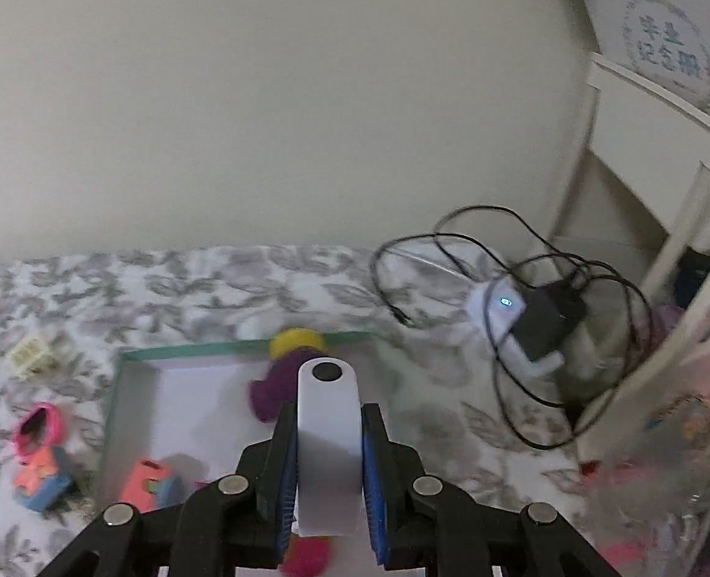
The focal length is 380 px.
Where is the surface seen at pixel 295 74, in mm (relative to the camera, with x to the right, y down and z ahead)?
(-57, -223, 344)

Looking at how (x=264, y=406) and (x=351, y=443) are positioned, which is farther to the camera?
(x=264, y=406)

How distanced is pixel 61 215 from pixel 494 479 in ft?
1.966

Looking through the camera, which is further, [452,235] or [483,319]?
[452,235]

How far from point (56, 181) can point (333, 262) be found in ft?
1.283

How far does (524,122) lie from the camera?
0.385 metres

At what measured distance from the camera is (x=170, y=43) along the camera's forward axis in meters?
0.300

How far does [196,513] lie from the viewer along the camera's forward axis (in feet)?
0.204

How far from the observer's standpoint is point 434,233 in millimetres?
485

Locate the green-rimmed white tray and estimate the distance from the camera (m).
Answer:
(195, 351), 0.300 m

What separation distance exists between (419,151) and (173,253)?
314mm

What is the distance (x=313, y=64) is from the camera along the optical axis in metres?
0.339

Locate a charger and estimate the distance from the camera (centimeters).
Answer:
(534, 316), 29.2 centimeters

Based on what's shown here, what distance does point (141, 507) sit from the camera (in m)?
0.200

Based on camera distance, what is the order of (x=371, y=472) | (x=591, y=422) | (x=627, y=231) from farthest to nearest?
(x=627, y=231)
(x=591, y=422)
(x=371, y=472)

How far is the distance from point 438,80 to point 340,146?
13.3 cm

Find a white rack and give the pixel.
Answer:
(688, 249)

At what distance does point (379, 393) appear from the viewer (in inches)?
12.02

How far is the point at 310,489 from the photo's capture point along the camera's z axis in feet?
0.328

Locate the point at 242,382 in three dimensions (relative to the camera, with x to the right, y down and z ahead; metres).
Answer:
(-0.094, 0.079, 0.303)
